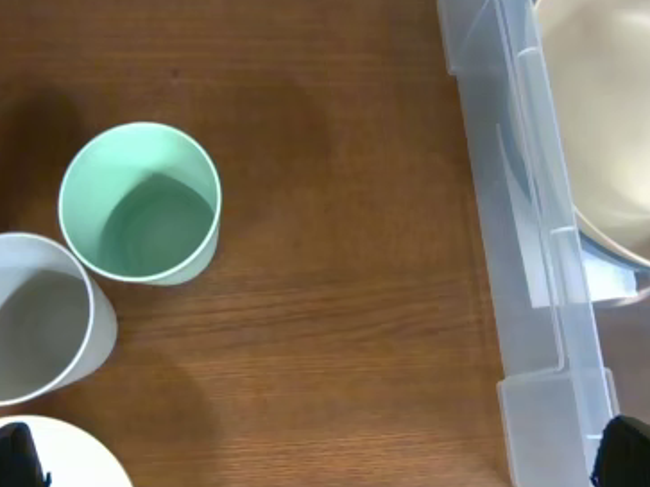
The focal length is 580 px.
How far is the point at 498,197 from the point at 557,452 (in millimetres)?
147

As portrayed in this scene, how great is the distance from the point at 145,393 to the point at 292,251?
0.393ft

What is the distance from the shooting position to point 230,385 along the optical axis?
1.117ft

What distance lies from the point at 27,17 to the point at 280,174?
0.660ft

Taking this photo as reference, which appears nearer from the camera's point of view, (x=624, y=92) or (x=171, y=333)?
(x=171, y=333)

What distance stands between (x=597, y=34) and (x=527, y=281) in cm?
19.3

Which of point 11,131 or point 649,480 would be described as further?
point 11,131

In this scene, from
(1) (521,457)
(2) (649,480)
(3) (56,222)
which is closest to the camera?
(2) (649,480)

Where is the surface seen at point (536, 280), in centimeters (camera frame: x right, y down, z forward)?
(11.0, 1.9, 30.2)

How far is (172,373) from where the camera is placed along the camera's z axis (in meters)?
0.340

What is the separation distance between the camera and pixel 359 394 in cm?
34.5

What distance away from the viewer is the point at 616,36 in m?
0.393

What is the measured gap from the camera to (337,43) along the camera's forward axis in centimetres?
39.8

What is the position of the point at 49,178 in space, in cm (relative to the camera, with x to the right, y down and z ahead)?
(-17.2, -4.1, 36.1)

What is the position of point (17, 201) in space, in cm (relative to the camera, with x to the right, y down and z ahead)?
(-18.9, -2.6, 35.7)

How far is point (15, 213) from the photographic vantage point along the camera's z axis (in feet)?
1.164

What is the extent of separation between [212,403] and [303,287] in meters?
0.087

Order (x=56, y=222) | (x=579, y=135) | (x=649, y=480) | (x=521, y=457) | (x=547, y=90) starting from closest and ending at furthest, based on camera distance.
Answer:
(x=649, y=480)
(x=547, y=90)
(x=521, y=457)
(x=56, y=222)
(x=579, y=135)

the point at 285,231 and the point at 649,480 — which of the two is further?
the point at 285,231

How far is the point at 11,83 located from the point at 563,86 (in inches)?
14.29

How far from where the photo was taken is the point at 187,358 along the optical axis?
0.342m

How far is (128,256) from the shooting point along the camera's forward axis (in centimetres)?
34.9

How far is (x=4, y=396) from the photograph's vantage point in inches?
10.53
